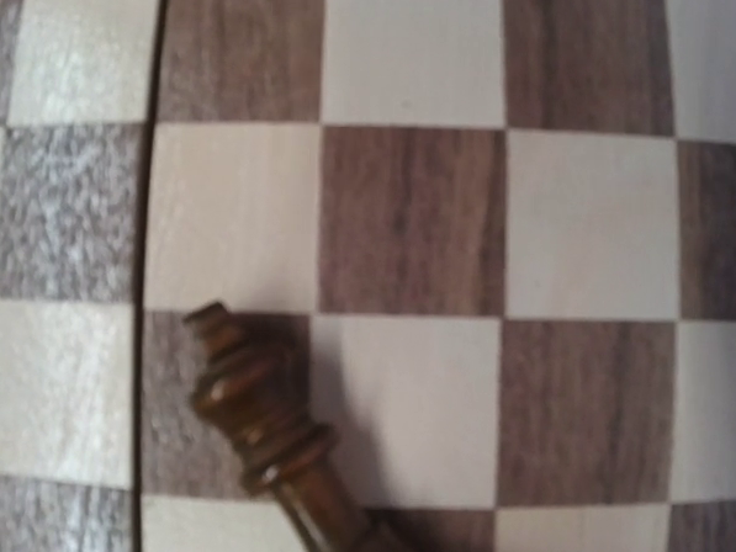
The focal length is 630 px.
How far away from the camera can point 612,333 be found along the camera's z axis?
0.321 feet

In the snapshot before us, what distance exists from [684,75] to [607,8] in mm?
18

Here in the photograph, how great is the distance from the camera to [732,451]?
0.316 ft

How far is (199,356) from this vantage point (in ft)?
0.32

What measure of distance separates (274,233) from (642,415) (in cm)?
6.7

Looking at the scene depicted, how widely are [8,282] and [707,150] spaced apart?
123 millimetres

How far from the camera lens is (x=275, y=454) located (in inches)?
3.30

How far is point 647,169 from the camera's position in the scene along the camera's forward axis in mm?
99

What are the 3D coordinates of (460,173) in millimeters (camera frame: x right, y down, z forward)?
(15, -16, 100)

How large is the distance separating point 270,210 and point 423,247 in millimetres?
25

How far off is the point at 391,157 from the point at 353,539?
2.30 inches

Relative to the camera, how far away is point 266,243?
3.92 inches

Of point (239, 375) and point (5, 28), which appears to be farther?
point (5, 28)

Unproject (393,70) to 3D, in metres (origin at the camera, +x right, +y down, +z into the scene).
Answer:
(0.004, -0.034, 0.101)

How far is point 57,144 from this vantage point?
0.334ft

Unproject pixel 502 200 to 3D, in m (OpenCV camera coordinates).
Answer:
(0.022, -0.012, 0.099)

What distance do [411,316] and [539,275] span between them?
0.85 inches

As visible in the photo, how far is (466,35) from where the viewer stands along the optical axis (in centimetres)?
10.1

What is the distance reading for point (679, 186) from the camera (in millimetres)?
99
